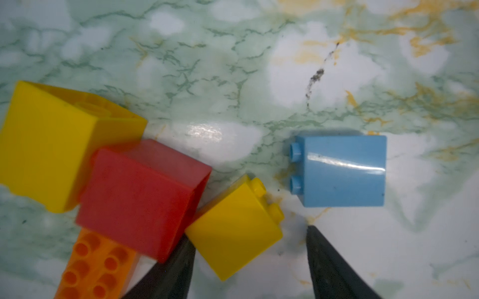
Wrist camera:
**Question:** If your gaze crosses the photo side to side and lands on the pale blue brick seen at <342, 171> earlier than the small yellow brick seen at <233, 229>, which edge is it heading toward, right or left?
**Answer:** left

**Question:** After a horizontal flip of the picture, which one should I tell a viewer is the leftmost, the pale blue brick seen at <342, 171> or the small yellow brick seen at <233, 229>?
**Answer:** the pale blue brick

